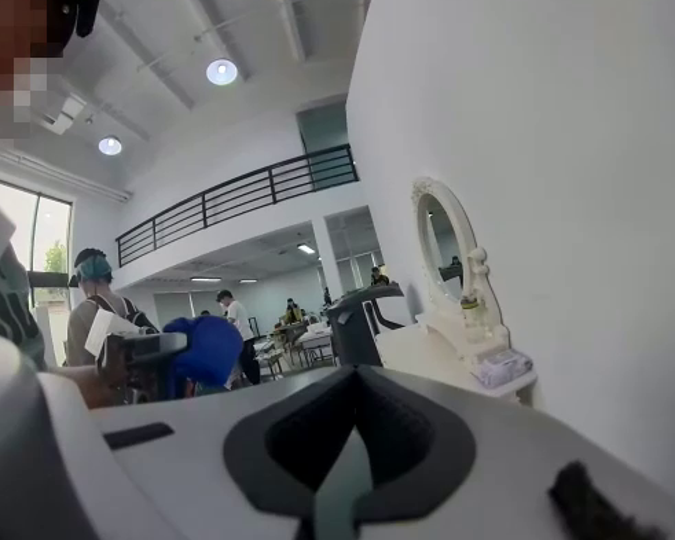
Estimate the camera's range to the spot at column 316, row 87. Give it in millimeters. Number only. 3402
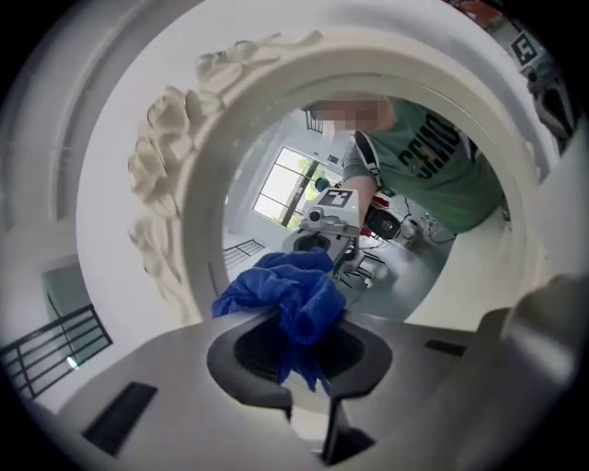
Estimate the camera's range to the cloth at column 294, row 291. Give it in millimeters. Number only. 91
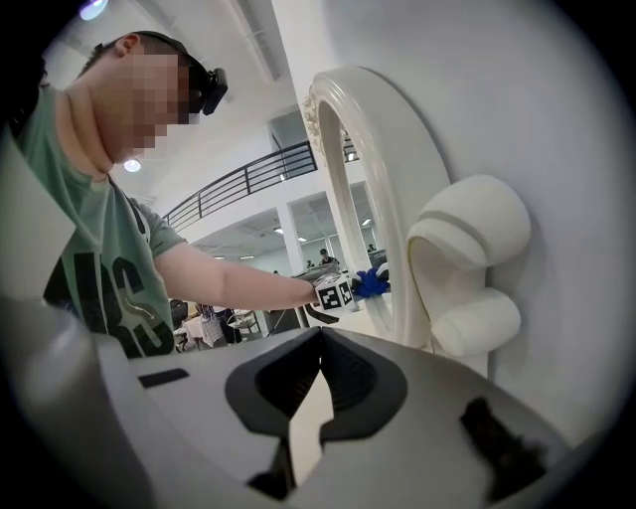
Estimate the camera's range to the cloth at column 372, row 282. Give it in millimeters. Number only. 465
